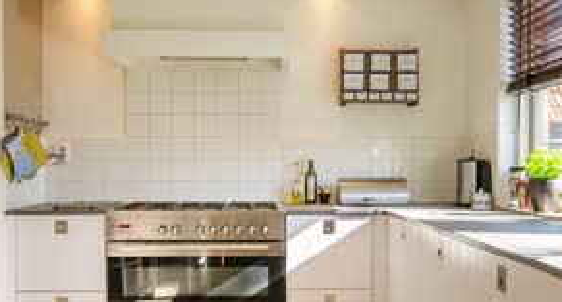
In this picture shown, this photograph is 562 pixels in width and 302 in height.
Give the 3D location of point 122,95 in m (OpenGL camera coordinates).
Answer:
(-0.96, 0.33, -3.68)

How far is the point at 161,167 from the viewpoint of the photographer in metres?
3.68

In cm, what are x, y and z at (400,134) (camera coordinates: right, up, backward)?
(74, 10, -382)

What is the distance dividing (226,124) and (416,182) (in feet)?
4.01

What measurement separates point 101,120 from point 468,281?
2.42 meters

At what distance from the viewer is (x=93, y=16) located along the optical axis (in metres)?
3.66

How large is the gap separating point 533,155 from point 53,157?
260 centimetres

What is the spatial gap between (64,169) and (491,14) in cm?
265

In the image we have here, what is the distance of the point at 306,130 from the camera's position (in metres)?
3.78

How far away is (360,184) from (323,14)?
1.07m

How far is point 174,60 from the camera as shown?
132 inches

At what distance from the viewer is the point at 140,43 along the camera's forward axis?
124 inches

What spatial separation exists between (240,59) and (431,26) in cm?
132

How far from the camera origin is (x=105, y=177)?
367cm

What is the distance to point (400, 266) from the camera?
2946mm

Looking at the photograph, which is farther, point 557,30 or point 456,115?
point 456,115

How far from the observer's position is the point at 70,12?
365 cm

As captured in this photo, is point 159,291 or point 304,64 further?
point 304,64

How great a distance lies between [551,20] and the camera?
2977 mm

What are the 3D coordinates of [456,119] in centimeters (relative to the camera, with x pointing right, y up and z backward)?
(109, 20, -385)
